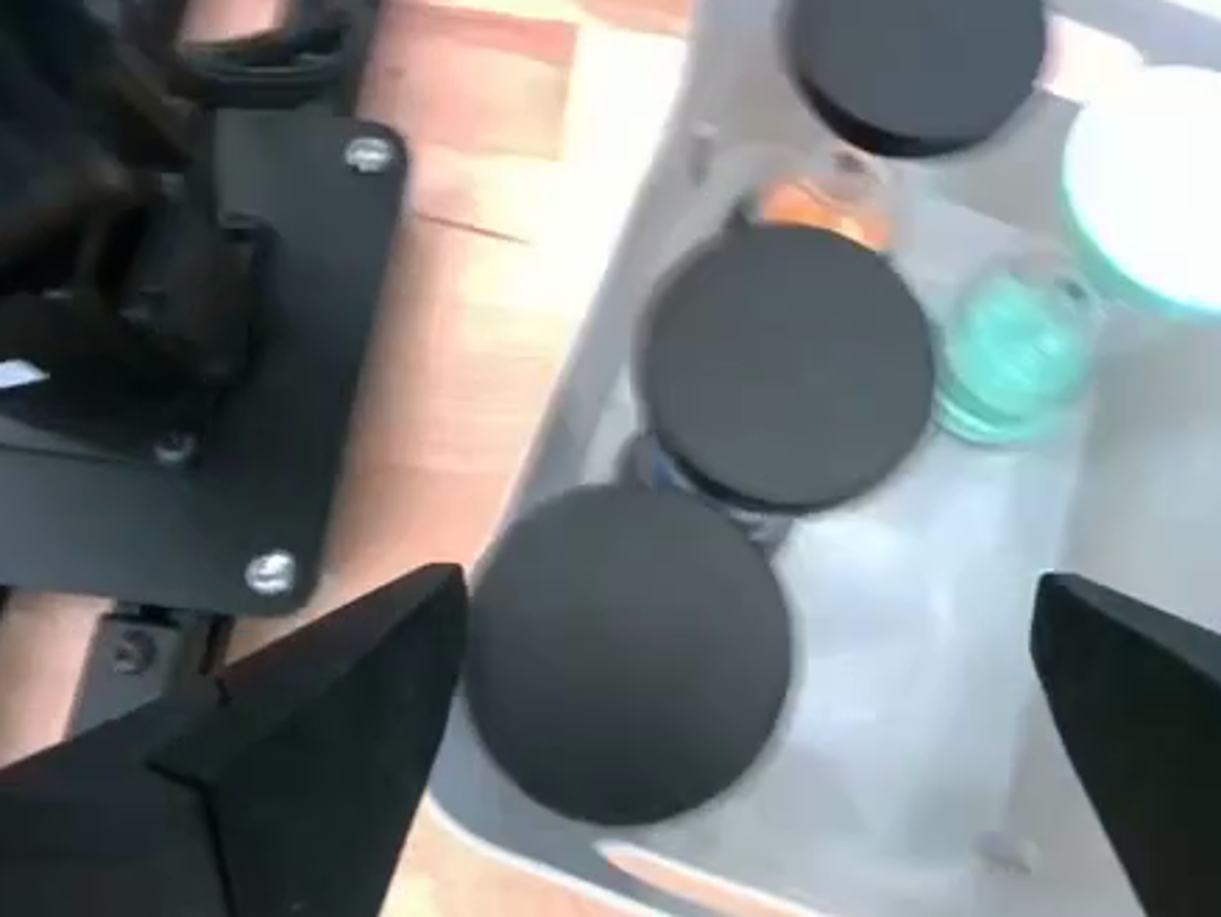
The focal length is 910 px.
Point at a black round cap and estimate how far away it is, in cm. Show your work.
Pixel: (631, 650)
Edge pixels: (628, 489), (628, 823)
Span in the image = 823 - 489 = 334 px
Real span ≈ 4.5 cm
Distance from the camera = focal length * real span / span in the image = 910 * 4.5 / 334 = 12.3 cm
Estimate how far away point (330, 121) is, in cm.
22.9
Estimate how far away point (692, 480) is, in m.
0.14
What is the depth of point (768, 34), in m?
0.21
